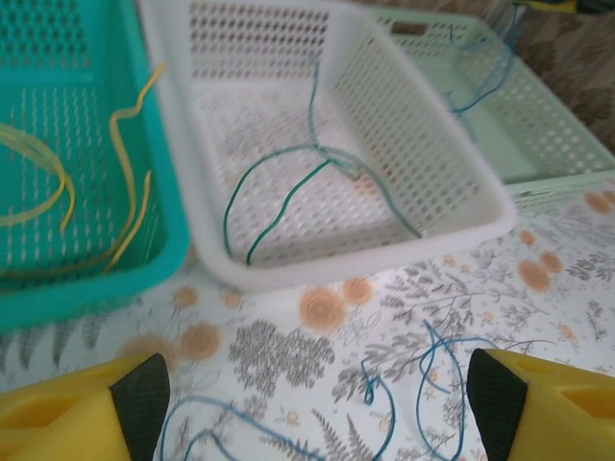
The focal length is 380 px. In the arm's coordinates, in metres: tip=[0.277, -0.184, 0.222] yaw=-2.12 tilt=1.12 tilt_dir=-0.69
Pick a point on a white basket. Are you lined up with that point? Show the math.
White basket: at (235, 84)
Spot straight below the gripper: (237, 459)
Error right in the picture ≈ -0.048 m
Error up in the picture ≈ 0.398 m
Picture right, in the arm's axes = (cos(yaw), sin(yaw)) = (cos(-2.12), sin(-2.12)) = (-0.522, -0.853)
Picture up, in the arm's axes = (-sin(yaw), cos(yaw)) = (0.853, -0.522)
Move = error right × picture right + error up × picture up = -0.048 × (-0.522, -0.853) + 0.398 × (0.853, -0.522) = (0.365, -0.167) m
Target = tip + move = (0.277, -0.184) + (0.365, -0.167) = (0.642, -0.351) m
Length of the move = √(0.365² + (-0.167)²) = 0.401 m
Lined up (within 0.02 m)? 0.401 ≥ 0.02, so no
